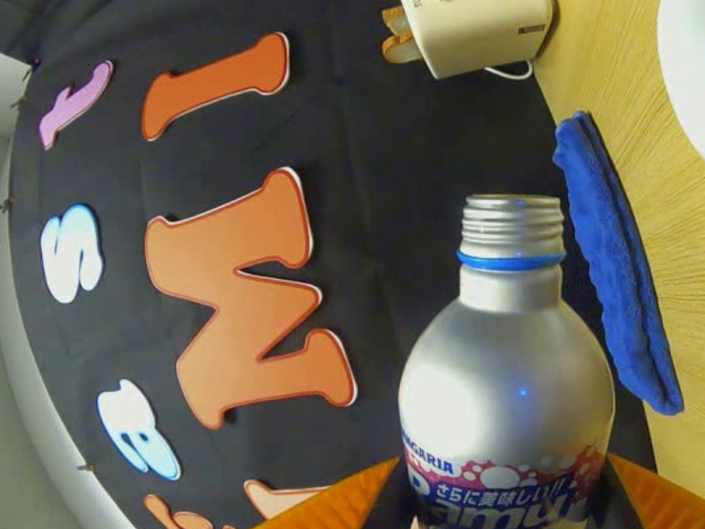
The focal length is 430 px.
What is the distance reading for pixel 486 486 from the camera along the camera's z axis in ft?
0.274

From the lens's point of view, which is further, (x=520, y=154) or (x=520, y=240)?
(x=520, y=154)

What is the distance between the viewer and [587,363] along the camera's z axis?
8.6cm

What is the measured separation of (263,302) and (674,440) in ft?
1.854

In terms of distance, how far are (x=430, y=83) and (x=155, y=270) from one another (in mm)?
567

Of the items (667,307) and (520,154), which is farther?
(520,154)

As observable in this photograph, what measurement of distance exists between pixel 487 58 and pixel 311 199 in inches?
13.06

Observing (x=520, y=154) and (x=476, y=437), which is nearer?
(x=476, y=437)

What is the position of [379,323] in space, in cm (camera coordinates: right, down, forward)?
(3.4, 8.5, 54.2)

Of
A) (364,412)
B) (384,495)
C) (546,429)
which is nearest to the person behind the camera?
(546,429)

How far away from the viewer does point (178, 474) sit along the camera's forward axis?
26.83 inches

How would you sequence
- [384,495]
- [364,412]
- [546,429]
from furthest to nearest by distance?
[364,412] > [384,495] > [546,429]

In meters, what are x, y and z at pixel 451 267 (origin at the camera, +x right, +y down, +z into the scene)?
(0.128, 0.005, 0.534)

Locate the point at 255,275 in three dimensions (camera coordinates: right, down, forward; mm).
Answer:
(-142, 16, 603)

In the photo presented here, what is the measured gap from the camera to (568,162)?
41.9 centimetres

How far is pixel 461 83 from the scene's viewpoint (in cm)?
61.8

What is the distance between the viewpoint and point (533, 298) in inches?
3.52

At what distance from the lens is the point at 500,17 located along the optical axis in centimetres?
37.3

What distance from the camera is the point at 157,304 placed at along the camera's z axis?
67.2cm

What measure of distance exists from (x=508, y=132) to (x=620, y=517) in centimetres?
60.5

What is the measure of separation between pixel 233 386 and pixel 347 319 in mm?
220

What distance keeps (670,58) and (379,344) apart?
1.599 feet

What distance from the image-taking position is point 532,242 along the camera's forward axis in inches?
3.45
